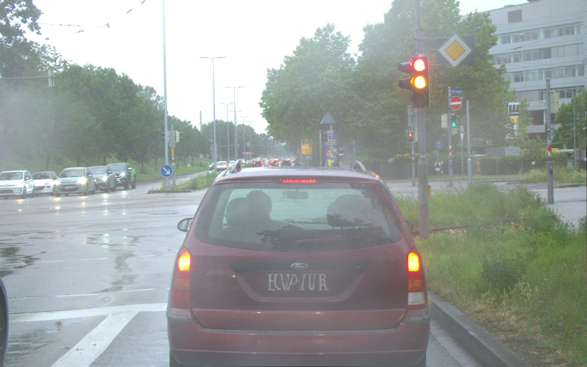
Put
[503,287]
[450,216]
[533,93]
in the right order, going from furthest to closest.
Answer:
[450,216] → [503,287] → [533,93]

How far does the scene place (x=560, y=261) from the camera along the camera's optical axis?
11.3 meters

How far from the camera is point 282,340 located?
19.9 feet

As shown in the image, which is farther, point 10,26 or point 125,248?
point 10,26

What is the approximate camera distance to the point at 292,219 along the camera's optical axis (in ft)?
20.2

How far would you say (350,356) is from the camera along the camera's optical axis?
6009 millimetres

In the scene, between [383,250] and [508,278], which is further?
[508,278]

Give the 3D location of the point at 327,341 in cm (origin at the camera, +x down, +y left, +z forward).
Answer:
(92, -21, 601)

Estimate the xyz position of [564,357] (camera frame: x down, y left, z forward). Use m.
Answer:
(1.24, -1.92, 7.36)

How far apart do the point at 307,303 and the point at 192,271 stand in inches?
39.3

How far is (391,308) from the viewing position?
20.0ft

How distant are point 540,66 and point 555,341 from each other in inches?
87.3

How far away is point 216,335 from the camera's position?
6097 mm

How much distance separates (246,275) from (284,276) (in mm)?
220

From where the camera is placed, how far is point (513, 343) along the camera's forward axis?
812 centimetres

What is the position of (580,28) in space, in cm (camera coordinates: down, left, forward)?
(-100, -193, 699)

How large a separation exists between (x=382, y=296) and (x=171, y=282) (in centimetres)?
123

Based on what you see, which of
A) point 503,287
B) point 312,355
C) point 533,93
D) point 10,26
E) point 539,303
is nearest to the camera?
point 312,355

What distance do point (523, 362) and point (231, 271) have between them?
2.46 m

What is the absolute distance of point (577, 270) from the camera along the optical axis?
10.8 m

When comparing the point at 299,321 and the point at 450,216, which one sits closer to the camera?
the point at 299,321

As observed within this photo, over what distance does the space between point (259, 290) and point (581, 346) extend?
9.31 ft

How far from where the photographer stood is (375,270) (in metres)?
6.12
